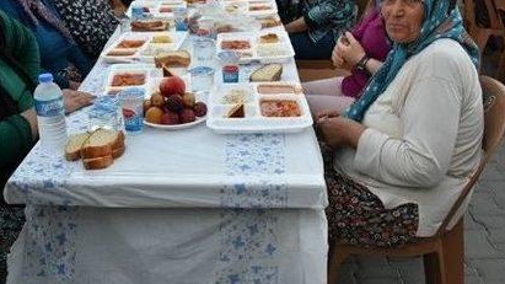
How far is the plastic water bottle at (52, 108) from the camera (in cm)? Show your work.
Edges: (45, 72), (56, 154)
Real size: about 27.1 cm
Size in the image = sqrt((56 - 45)^2 + (154 - 72)^2) = 83 px
Focal length: about 610 px
Depth = focal length * real size / size in the image = 610 * 27.1 / 83 = 199.2 cm
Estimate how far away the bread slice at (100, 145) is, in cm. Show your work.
Edges: (82, 145), (124, 145)
Real size: about 13.2 cm
Size in the image = 124 - 82 = 42 px
Depth = focal length * real size / size in the image = 610 * 13.2 / 42 = 191.7 cm
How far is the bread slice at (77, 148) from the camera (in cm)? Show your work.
Edges: (81, 132), (70, 161)
Real size: about 9.9 cm
Size in the image = sqrt((81 - 70)^2 + (161 - 132)^2) = 31 px
Depth = focal length * real size / size in the image = 610 * 9.9 / 31 = 194.8 cm
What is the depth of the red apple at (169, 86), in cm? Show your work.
Edges: (156, 89), (186, 89)
Real size: about 11.4 cm
Size in the image = 186 - 156 = 30 px
Depth = focal length * real size / size in the image = 610 * 11.4 / 30 = 231.8 cm
